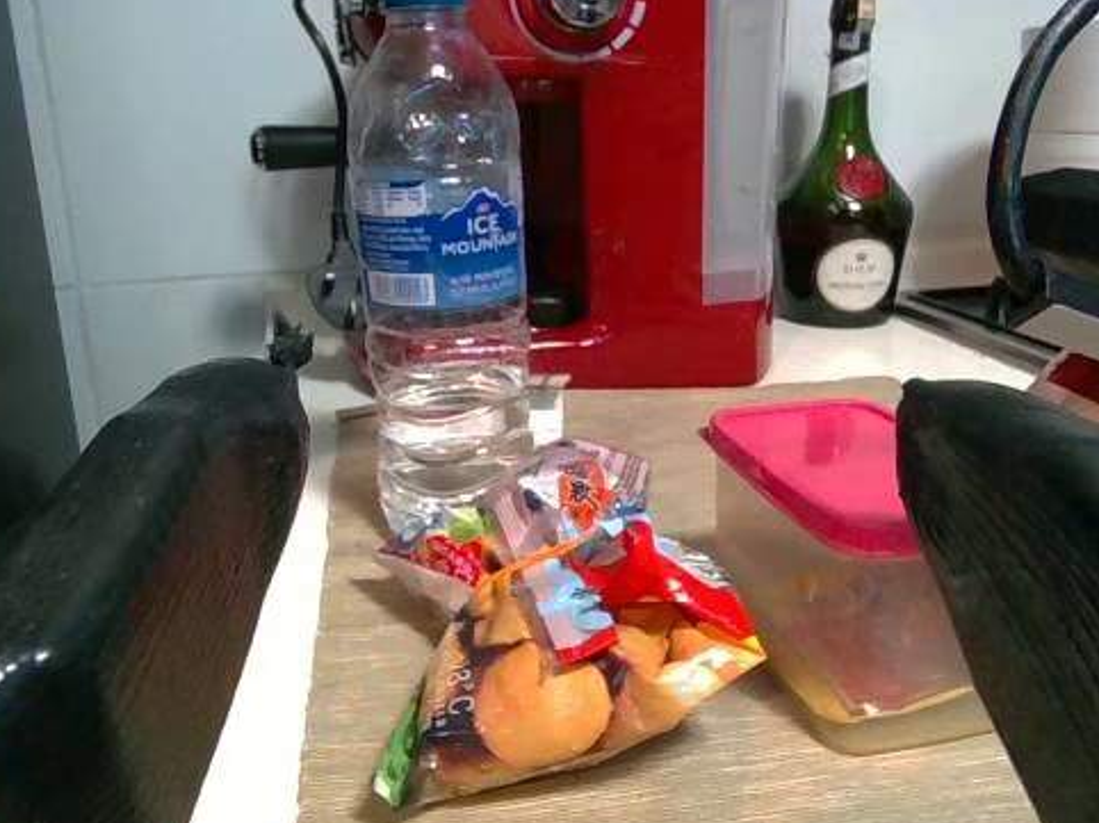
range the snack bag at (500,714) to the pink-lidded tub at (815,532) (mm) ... 91
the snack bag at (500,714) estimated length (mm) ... 94
